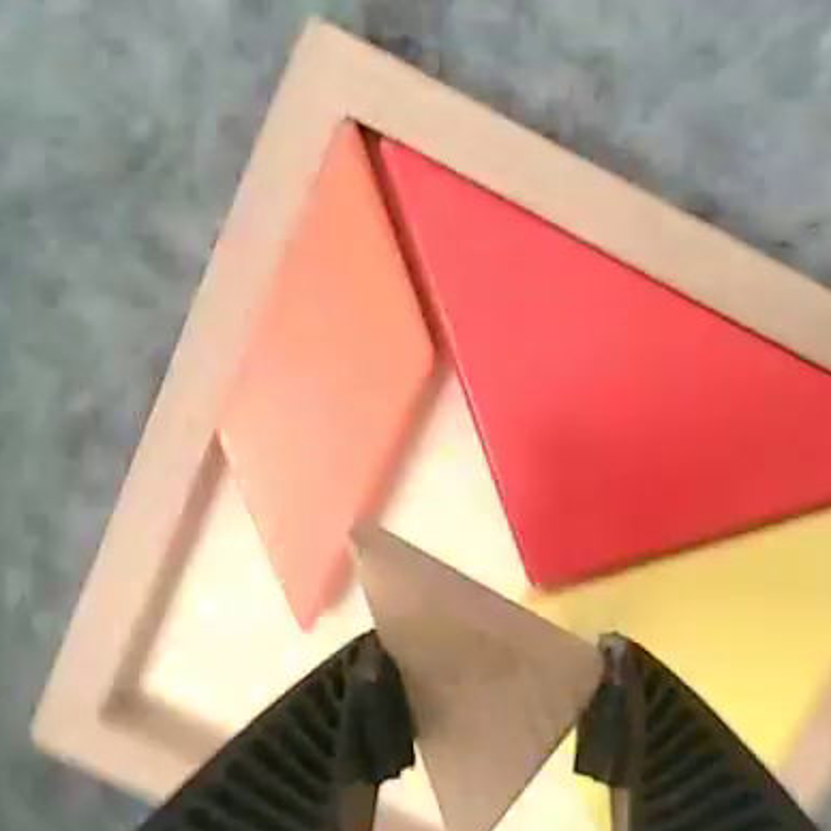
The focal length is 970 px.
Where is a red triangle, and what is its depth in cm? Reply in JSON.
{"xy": [632, 410], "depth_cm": 14.3}
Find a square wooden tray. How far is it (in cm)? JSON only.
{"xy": [163, 504], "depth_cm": 15.2}
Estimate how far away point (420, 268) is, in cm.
14.3
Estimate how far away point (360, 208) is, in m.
0.139
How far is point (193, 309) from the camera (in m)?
0.145
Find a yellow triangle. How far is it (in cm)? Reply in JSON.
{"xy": [782, 622], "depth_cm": 15.1}
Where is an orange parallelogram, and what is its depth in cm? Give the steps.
Pixel: (322, 384)
Opposite edges: (249, 343), (420, 416)
Apparent span = √((420 − 249)² + (416 − 343)²) = 186 px
Real span ≈ 2.8 cm
Distance from the camera = focal length × real span / apparent span = 970 × 2.8 / 186 = 14.6 cm
